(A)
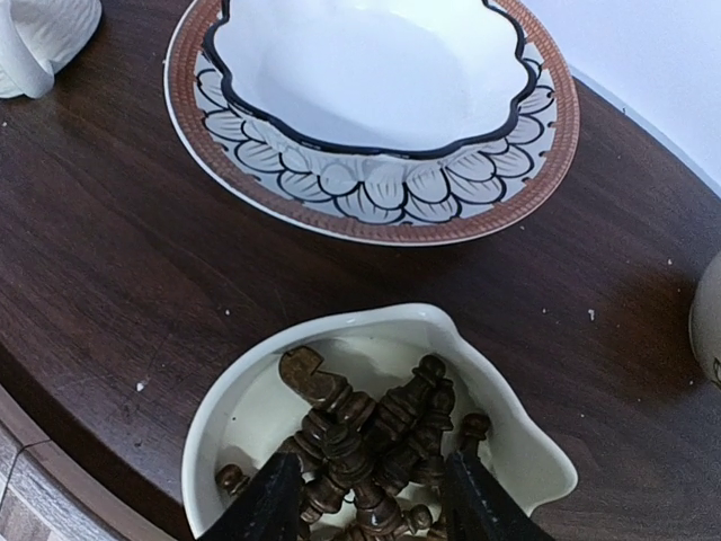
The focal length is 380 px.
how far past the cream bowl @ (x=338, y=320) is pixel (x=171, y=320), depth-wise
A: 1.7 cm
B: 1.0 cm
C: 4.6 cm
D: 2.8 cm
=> D
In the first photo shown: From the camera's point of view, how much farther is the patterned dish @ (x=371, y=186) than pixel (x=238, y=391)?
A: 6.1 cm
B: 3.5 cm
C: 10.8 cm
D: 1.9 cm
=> B
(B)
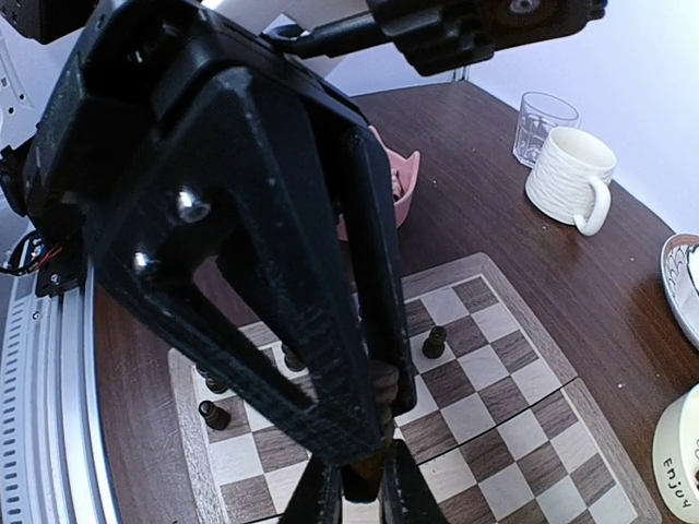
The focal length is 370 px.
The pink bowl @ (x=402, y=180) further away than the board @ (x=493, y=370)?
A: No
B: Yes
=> B
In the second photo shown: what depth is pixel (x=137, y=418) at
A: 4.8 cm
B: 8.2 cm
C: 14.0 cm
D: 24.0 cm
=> D
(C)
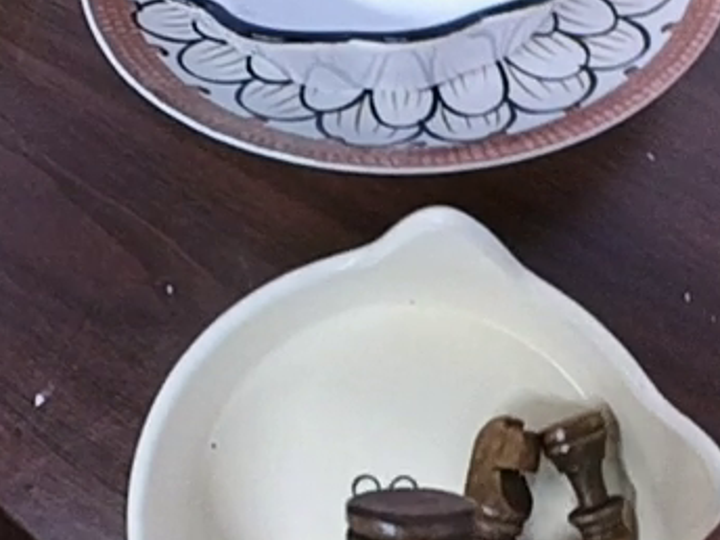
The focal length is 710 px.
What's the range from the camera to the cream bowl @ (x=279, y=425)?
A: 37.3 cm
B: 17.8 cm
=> B
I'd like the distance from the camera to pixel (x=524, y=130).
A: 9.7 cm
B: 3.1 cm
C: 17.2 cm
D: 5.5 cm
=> C
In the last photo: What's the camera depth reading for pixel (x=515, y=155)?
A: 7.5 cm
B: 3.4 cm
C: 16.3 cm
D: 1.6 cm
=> C
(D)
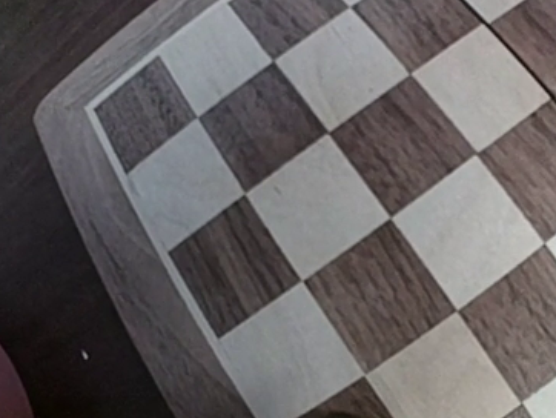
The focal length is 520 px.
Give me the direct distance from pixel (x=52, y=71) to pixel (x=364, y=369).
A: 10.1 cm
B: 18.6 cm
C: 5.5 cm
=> B
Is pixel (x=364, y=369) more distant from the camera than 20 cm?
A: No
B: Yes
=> A
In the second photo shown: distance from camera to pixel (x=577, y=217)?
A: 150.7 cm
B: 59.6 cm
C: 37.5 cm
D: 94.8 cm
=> C
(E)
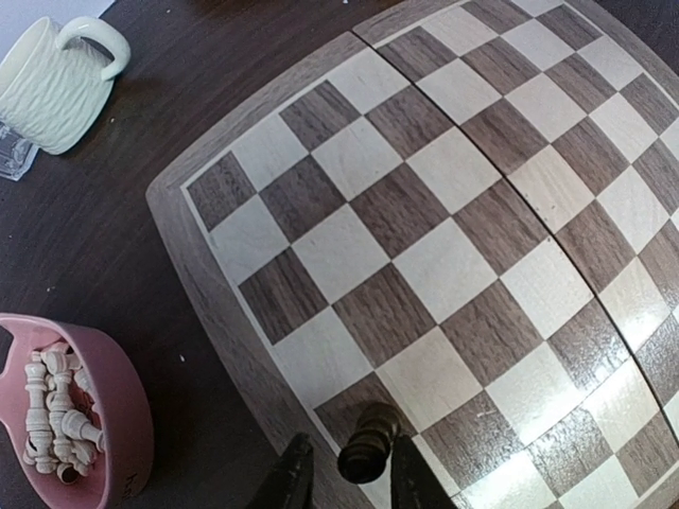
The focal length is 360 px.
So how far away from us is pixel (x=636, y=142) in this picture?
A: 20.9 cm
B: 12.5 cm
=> B
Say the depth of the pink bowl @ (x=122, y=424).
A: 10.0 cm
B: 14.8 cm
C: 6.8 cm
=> B
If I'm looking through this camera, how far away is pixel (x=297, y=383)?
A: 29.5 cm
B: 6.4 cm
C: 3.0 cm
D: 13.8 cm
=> D
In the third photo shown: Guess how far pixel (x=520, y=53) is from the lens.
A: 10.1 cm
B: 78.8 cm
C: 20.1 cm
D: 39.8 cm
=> C
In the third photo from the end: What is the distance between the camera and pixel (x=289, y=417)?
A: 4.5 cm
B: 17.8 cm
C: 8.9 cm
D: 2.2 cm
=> B
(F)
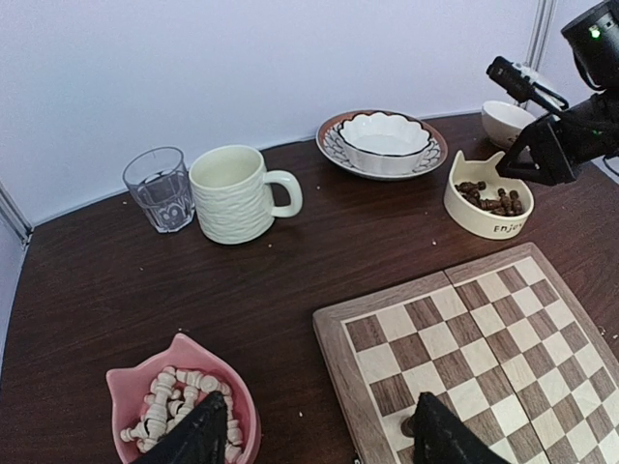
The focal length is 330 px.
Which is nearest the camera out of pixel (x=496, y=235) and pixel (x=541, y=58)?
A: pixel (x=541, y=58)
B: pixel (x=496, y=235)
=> B
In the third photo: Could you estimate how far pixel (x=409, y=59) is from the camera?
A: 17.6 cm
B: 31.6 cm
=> A
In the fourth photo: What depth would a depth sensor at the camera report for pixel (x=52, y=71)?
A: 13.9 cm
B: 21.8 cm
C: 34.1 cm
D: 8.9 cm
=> B
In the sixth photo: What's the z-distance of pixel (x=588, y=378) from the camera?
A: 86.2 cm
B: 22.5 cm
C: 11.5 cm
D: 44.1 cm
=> B
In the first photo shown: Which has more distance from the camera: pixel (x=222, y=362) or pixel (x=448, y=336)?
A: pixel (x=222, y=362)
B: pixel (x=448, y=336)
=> A
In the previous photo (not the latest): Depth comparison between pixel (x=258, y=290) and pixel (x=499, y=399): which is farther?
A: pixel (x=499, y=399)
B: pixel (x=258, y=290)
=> B
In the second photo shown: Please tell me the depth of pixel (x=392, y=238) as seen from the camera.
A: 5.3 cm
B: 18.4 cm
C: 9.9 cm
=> C
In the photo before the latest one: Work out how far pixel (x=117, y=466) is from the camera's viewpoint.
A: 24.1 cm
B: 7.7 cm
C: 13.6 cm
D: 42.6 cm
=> C
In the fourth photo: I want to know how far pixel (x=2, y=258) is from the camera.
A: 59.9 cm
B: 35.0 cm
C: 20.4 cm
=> C
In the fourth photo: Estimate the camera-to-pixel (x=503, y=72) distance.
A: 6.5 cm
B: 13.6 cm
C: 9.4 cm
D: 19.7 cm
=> B
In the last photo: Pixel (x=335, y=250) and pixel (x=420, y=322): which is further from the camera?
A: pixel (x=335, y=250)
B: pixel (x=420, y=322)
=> A
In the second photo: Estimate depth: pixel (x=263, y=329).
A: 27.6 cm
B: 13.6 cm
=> A
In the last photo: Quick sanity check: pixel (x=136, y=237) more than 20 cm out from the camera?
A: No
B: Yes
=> B
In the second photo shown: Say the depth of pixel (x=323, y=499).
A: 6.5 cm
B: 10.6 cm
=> A
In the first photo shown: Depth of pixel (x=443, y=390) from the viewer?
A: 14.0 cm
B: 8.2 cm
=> A
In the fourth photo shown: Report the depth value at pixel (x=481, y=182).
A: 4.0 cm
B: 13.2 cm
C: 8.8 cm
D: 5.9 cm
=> B
